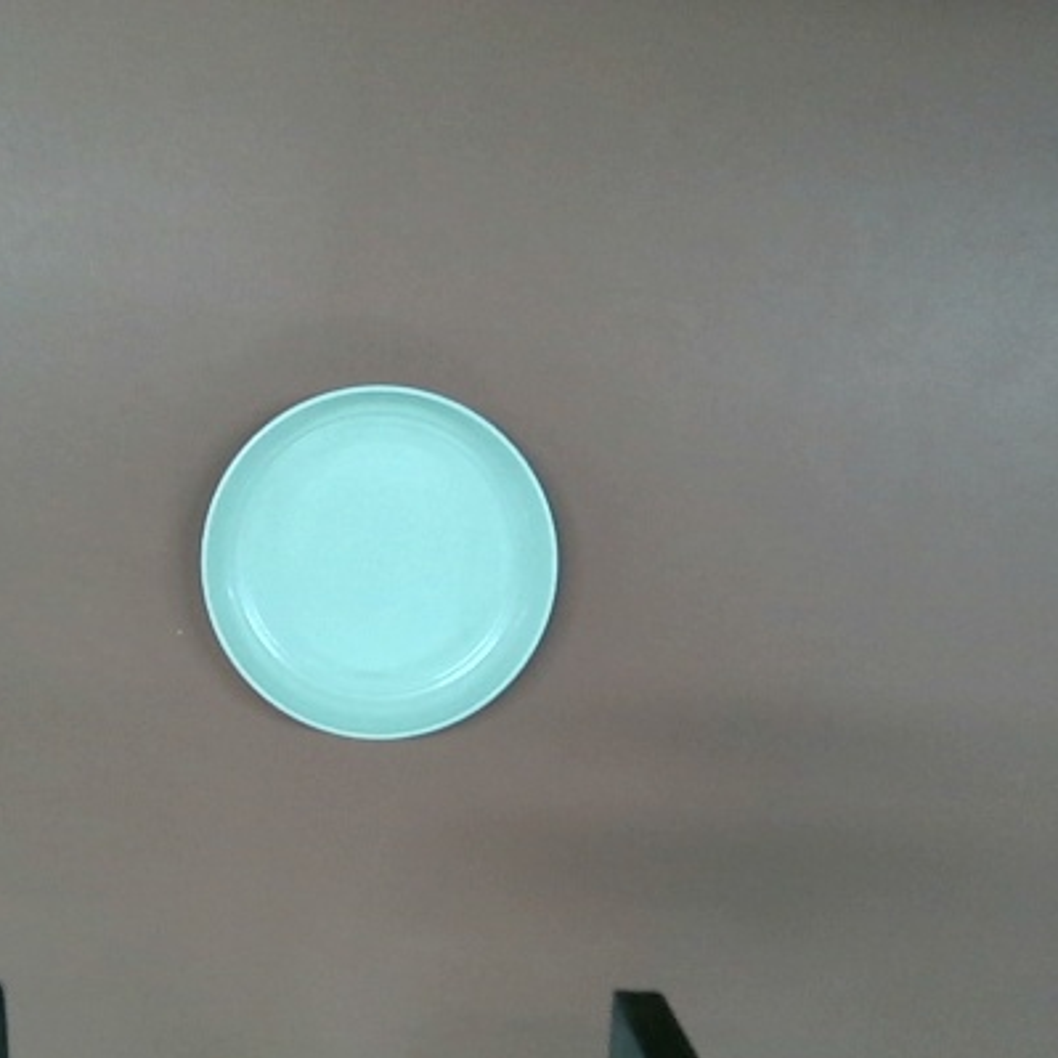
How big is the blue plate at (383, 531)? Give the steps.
Physical span ≈ 19.8 cm
Edge pixels: (202, 563), (555, 563)
Span in pixels = 555 - 202 = 353 px
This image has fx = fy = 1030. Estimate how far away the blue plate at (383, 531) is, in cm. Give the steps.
Depth = focal length · physical span / span in pixels = 1030 · 19.8 / 353 = 57.8 cm
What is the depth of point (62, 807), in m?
0.628
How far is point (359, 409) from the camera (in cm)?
56.6
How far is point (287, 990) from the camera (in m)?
0.651
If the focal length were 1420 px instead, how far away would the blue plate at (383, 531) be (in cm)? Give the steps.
Depth = focal length · physical span / span in pixels = 1420 · 19.8 / 353 = 79.6 cm
